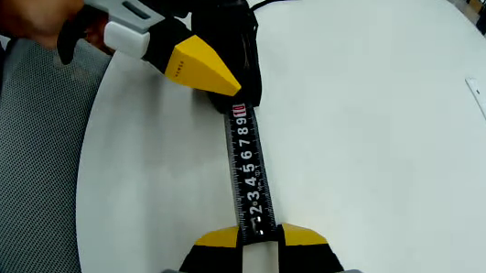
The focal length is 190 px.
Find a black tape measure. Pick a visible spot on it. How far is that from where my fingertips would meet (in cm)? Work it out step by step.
Where the fingertips would meet: at (268, 223), depth ≈ 12.5 cm
Black tape measure: at (254, 211), depth ≈ 11.3 cm
Ahead = object depth − fingertip depth = 11.3 − 12.5 = -1.2 cm
Right of the fingertips ≈ -0.9 cm
Down from the fingertips ≈ -1.5 cm
Total distance = √(ahead² + right² + down²) = √((-1.2)² + (-0.9)² + (-1.5)²) = 2.1 cm
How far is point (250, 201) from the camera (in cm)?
11.6
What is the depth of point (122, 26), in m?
0.077
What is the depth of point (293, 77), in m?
0.179
